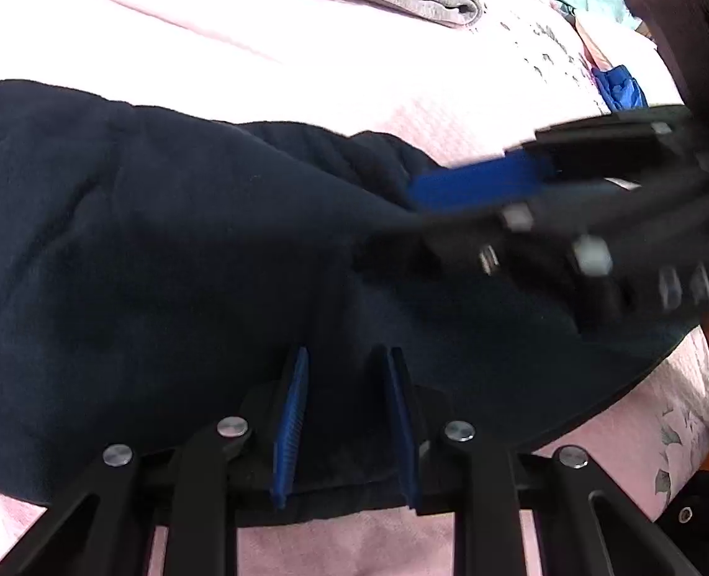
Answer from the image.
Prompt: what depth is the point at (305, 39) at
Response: Roughly 21.8 centimeters

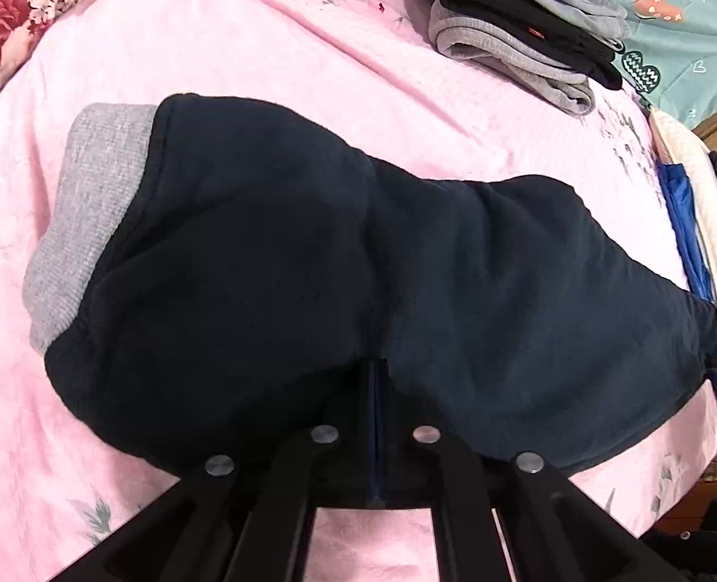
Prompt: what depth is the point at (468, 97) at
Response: Roughly 23.4 centimeters

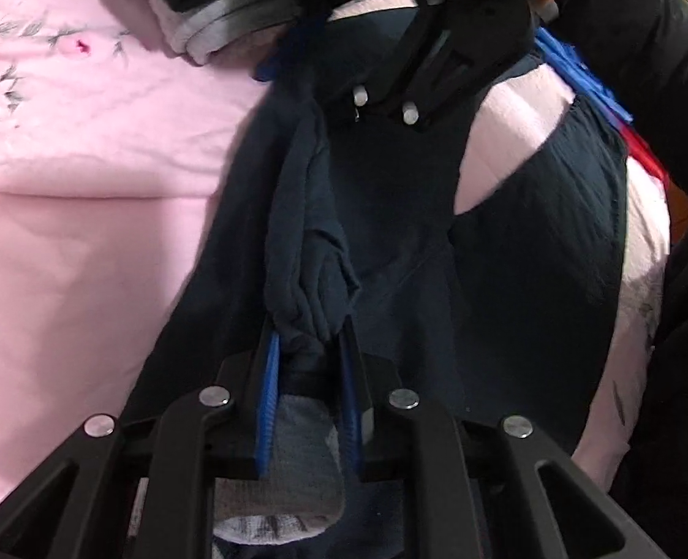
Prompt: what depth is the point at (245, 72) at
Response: Roughly 19.6 centimeters

